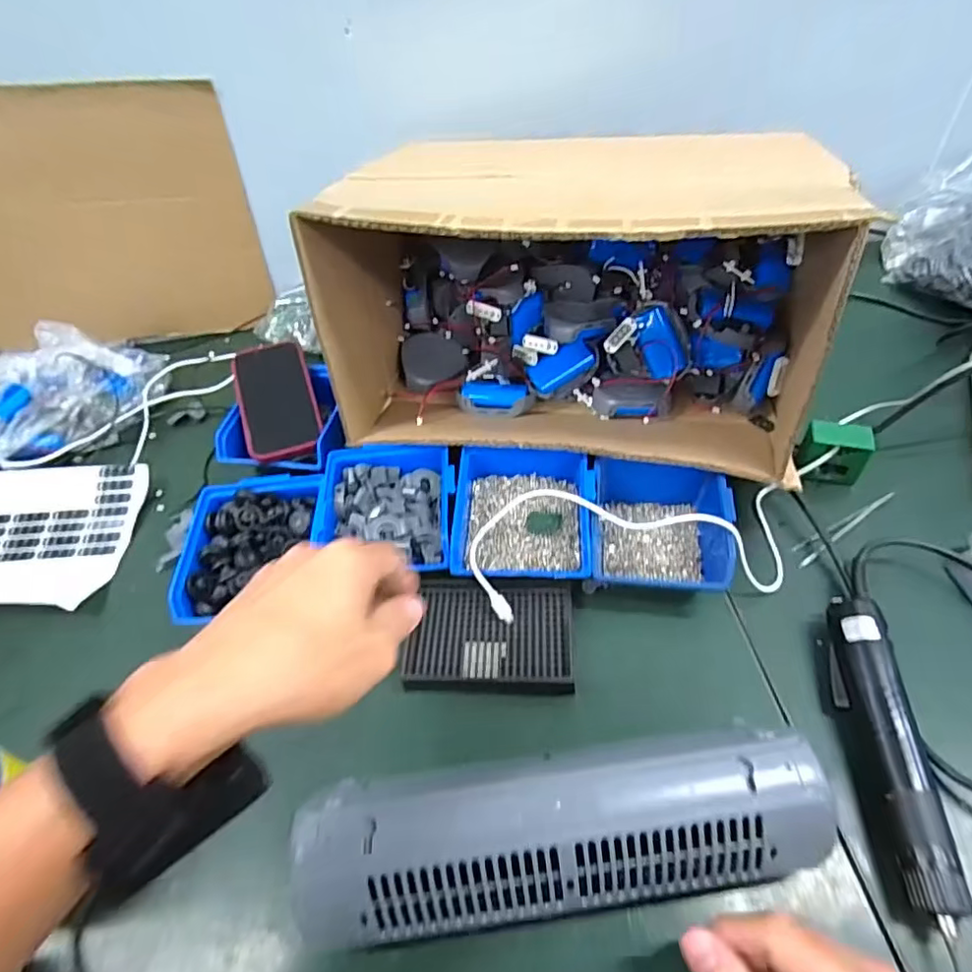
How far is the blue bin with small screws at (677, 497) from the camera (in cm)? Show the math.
Edge pixels: (592, 520), (737, 520)
Real size: about 12.5 cm
Size in pixels = 737 - 592 = 145 px
Focal length: about 580 px
Depth = focal length * real size / size in pixels = 580 * 12.5 / 145 = 50.0 cm
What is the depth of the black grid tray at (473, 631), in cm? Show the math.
Edge pixels: (403, 647), (571, 653)
Real size: about 13.9 cm
Size in pixels = sqrt((571 - 403)^2 + (653 - 647)^2) = 168 px
Depth = focal length * real size / size in pixels = 580 * 13.9 / 168 = 48.0 cm
